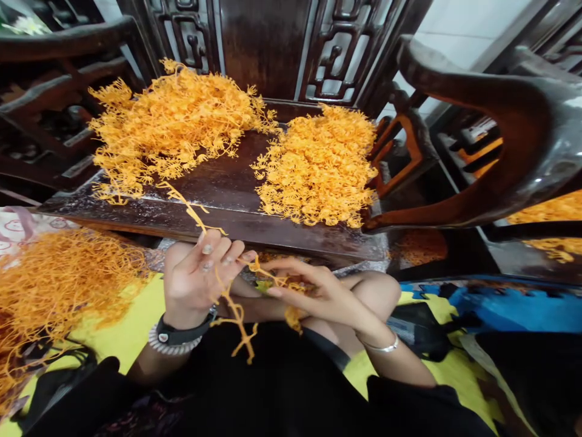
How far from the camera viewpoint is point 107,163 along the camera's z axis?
31.3cm

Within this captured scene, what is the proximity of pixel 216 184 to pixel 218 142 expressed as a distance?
135 millimetres

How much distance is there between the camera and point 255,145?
50.2 cm

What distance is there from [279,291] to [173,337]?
0.145 metres

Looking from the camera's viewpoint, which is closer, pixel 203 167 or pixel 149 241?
pixel 203 167

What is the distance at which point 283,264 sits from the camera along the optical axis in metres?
0.222

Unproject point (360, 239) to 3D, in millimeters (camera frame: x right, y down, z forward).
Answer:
(120, 48, 356)

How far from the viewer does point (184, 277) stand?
0.183 meters

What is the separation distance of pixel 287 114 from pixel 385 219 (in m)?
0.453

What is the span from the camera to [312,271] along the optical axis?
22.1 cm

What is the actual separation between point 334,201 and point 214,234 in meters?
0.234

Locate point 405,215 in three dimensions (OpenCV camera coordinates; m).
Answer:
(0.195, -0.008, 0.359)

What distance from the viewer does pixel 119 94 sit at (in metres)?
0.317

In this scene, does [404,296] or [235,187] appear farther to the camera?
[404,296]

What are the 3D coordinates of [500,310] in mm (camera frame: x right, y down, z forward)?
(639, 374, 685)

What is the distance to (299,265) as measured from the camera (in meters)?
0.222

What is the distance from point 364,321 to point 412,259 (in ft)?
2.043

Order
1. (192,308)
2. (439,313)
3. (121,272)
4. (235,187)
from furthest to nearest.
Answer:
(439,313), (121,272), (235,187), (192,308)

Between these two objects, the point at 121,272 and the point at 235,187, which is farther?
the point at 121,272

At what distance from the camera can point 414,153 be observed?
0.273 metres

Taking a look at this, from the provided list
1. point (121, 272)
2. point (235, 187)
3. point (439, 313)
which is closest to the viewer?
point (235, 187)

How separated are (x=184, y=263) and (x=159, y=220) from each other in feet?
0.642

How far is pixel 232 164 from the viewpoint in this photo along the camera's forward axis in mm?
431
